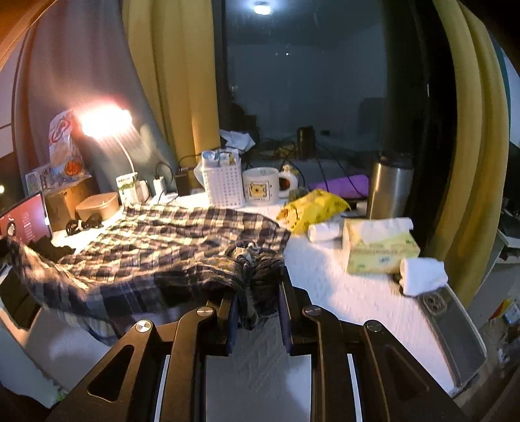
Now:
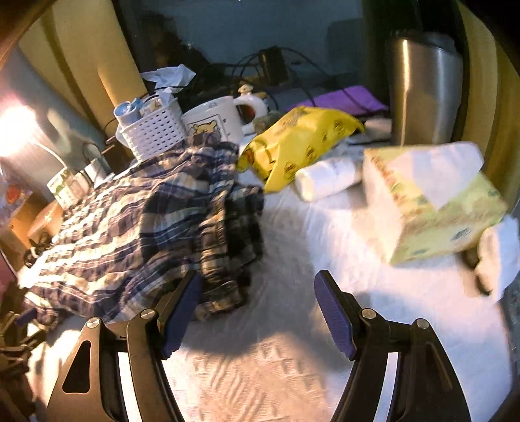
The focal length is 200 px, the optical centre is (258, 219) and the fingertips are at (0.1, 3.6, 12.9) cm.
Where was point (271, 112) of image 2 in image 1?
[300, 188]
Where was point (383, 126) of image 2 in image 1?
[366, 207]
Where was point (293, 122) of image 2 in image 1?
[313, 199]
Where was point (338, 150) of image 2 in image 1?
[334, 219]
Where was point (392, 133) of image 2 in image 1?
[366, 212]
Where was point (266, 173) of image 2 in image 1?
[293, 224]
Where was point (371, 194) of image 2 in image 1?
[343, 241]
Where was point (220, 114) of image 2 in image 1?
[269, 181]
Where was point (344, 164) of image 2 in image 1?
[334, 226]
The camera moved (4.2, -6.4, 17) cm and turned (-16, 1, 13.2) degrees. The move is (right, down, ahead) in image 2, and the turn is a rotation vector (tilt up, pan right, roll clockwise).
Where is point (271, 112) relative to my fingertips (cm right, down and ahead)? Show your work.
In image 1: (300, 188)
Lens distortion: too large to triangulate
Depth ≈ 27.9 cm
Right of the camera ≈ 2.0 cm
Down from the camera ≈ -16.6 cm
Offset = (right, down, depth) - fingertips = (2.0, -16.6, 27.9) - (0.1, 3.6, 12.9) = (1.9, -20.2, 15.0) cm
Would closing now pinch that exact spot? no
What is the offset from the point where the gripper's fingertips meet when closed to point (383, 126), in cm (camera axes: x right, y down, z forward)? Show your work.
In image 1: (366, 207)
Lens distortion: too large to triangulate
Depth ≈ 22.2 cm
Right of the camera ≈ 18.1 cm
Down from the camera ≈ -13.4 cm
Offset = (right, down, depth) - fingertips = (18.1, -13.4, 22.2) - (0.1, 3.6, 12.9) = (18.0, -17.0, 9.3) cm
Would closing now pinch that exact spot? no
